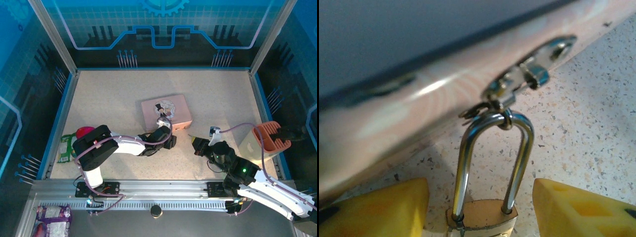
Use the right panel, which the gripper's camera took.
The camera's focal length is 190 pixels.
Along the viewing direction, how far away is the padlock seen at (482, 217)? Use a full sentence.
From where the picture was taken, the padlock seen at (482, 217) is about 3.2 in away.
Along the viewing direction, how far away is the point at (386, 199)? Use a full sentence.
From where the picture was taken, the point at (386, 199) is about 2.8 in away.
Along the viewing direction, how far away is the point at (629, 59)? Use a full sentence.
From where the picture was taken, the point at (629, 59) is about 6.3 in away.
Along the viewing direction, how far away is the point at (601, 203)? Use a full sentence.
From where the picture was taken, the point at (601, 203) is about 2.6 in away.
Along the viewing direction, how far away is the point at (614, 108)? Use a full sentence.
From where the picture was taken, the point at (614, 108) is about 5.6 in away.
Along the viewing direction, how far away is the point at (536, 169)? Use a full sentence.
From where the picture was taken, the point at (536, 169) is about 4.5 in away.
